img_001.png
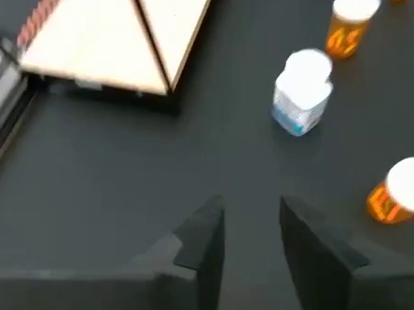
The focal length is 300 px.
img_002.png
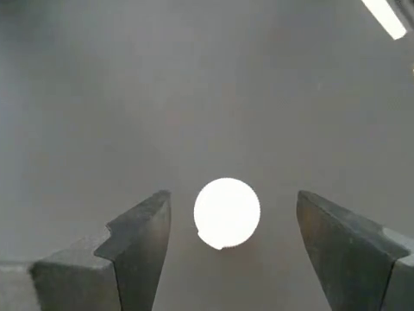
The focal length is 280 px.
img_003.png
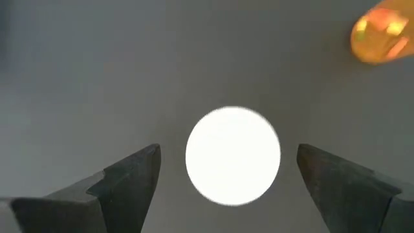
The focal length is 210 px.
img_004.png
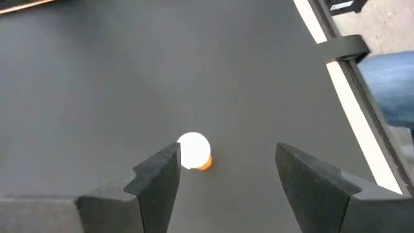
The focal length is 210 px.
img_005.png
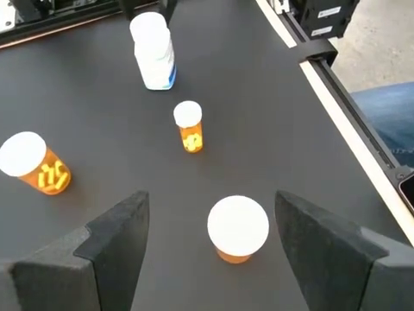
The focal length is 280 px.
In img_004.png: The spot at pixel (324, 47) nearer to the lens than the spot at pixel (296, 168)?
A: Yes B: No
B
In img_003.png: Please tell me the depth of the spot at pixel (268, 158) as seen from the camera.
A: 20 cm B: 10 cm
B
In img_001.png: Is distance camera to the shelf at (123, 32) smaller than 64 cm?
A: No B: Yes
B
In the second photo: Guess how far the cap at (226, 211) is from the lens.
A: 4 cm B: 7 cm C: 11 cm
C
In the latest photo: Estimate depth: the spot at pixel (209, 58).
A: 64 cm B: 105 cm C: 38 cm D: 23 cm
C
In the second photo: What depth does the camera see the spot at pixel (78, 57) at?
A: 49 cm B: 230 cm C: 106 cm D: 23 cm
D
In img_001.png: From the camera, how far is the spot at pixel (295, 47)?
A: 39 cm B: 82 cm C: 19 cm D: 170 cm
A
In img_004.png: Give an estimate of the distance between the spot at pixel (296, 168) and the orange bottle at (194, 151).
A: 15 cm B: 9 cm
B
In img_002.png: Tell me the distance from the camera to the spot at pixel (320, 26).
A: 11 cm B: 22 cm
B
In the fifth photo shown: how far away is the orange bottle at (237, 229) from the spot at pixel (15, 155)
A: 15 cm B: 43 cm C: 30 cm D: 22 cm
D
